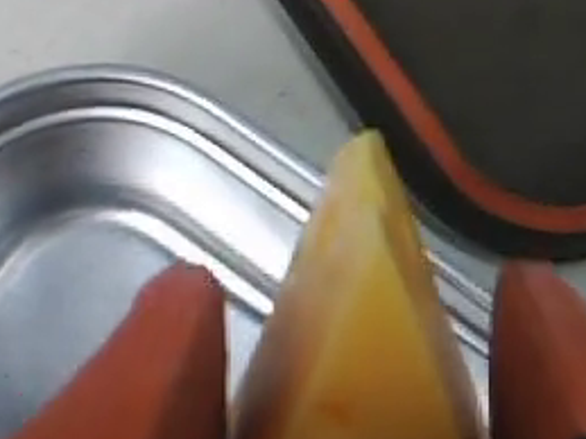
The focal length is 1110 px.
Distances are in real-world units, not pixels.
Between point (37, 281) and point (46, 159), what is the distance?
0.127ft

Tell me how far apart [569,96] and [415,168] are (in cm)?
4.9

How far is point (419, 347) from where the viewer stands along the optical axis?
0.314 feet

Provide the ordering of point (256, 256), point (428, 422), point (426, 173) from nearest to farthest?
point (428, 422)
point (256, 256)
point (426, 173)

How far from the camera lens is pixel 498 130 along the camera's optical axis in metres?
0.282

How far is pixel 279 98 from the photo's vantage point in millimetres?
281

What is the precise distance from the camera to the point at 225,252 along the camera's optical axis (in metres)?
0.253

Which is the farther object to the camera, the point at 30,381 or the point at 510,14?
the point at 510,14

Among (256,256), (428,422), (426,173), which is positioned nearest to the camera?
(428,422)

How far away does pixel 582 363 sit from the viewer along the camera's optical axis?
9.2 centimetres

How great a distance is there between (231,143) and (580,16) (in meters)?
0.125

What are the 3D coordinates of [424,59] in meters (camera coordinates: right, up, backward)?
(0.034, 0.041, -0.283)

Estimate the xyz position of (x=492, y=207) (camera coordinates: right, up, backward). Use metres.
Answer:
(0.048, 0.003, -0.267)

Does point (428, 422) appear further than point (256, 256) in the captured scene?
No

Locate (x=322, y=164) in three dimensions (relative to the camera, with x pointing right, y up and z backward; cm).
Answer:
(0.7, 1.4, -27.8)

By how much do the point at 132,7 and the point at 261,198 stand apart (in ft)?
0.270

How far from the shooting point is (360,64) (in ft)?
0.890

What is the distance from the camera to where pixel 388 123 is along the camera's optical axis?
0.895 ft

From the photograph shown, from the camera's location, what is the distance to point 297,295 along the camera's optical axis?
10.9cm

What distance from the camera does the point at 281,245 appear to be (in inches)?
9.21

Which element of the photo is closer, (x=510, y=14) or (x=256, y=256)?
(x=256, y=256)

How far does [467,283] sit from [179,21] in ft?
0.358

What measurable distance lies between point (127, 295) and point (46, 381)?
25 millimetres
